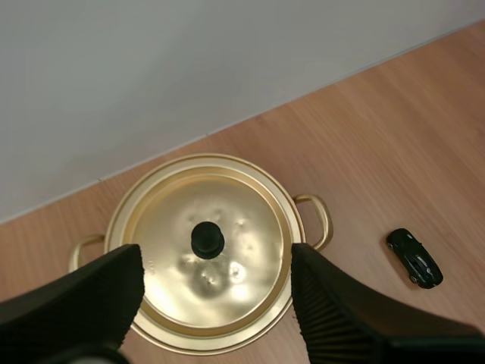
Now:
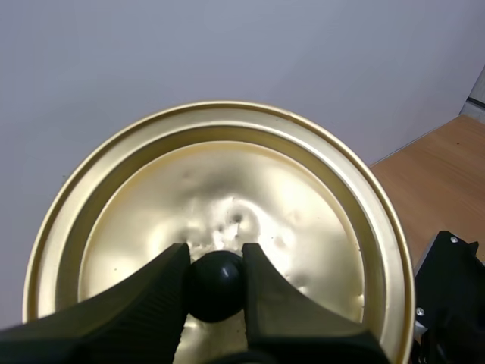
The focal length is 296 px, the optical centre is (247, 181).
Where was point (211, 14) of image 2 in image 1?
out of view
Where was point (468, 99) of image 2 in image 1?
out of view
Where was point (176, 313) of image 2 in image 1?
on the gripper
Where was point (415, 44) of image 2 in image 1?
out of view
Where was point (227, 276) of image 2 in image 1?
moved
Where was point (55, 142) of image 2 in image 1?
out of view
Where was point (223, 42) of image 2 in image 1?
out of view
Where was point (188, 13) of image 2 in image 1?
out of view
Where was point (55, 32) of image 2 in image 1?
out of view
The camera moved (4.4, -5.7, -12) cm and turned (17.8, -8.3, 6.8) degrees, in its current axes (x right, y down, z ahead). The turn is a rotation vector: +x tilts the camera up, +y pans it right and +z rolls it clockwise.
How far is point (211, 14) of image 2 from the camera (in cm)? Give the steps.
Same point in image 1: out of view, so can't triangulate
Estimated depth ≈ 23.8 cm
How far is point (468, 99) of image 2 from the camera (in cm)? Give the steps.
Same point in image 1: out of view, so can't triangulate
Estimated depth ≈ 62.5 cm
